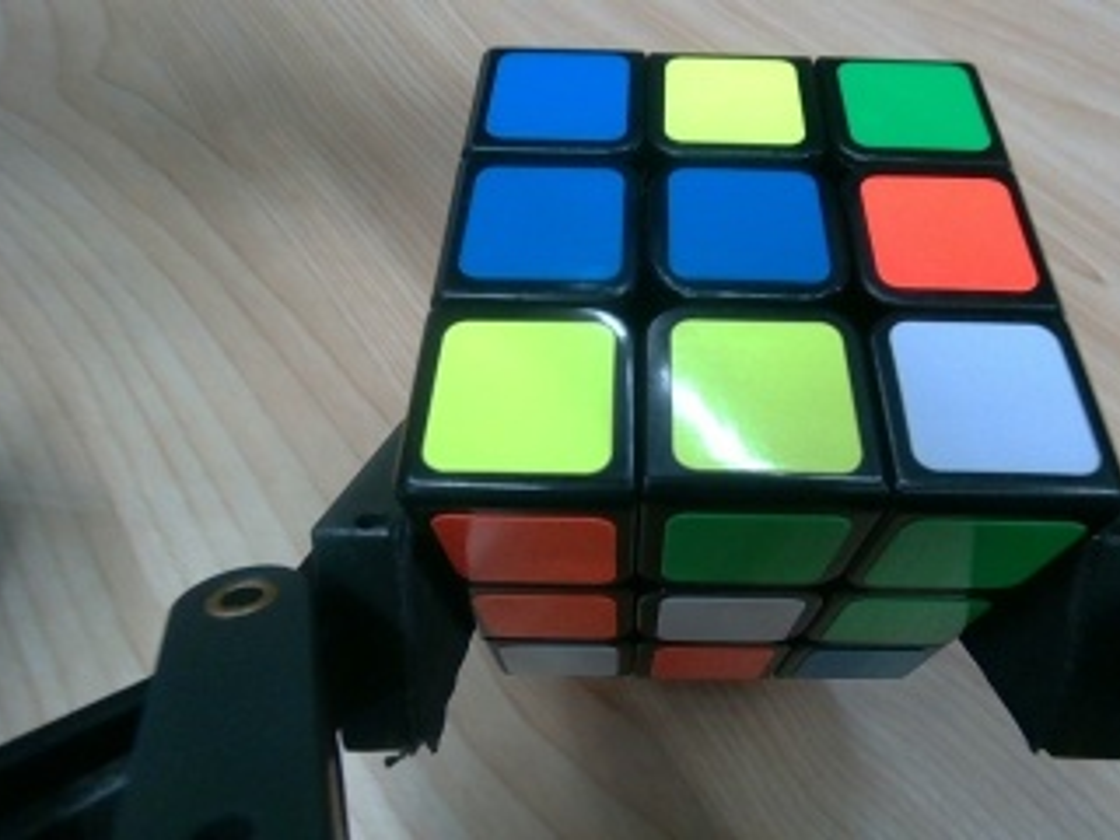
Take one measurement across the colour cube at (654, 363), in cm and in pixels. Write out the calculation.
Physical size ≈ 4.9 cm
Endpoints: (421, 358), (1082, 375)
Size in pixels = √((1082 - 421)² + (375 - 358)²) = 661 px
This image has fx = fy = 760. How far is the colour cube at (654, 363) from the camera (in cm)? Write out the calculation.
Depth = focal length × physical size / size in pixels = 760 × 4.9 / 661 = 5.6 cm
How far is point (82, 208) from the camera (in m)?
0.180
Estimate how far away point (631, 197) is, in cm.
6.6
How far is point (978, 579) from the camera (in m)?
0.064
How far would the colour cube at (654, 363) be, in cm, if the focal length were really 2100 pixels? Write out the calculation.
Depth = focal length × physical size / size in pixels = 2100 × 4.9 / 661 = 15.6 cm
